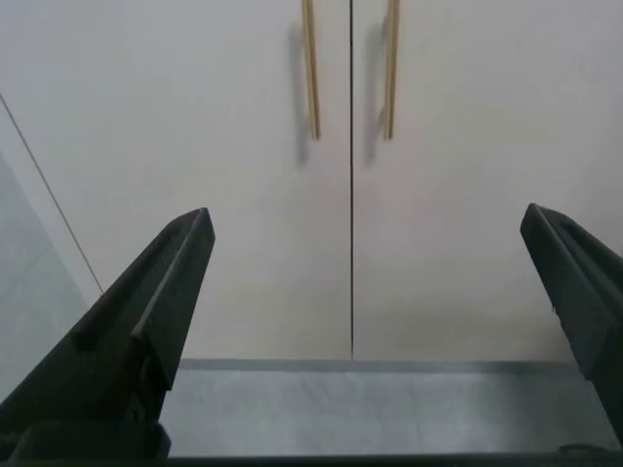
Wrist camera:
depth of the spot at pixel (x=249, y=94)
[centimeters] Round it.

47 cm, roughly.

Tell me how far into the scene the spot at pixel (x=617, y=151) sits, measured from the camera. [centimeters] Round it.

Around 48 cm.

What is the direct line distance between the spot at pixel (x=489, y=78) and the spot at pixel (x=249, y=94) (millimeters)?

~259 mm

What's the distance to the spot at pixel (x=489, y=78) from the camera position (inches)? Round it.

17 in, roughly.

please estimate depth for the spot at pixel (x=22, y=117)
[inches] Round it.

It's about 20 in away.

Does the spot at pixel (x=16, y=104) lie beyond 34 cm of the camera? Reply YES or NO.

YES.

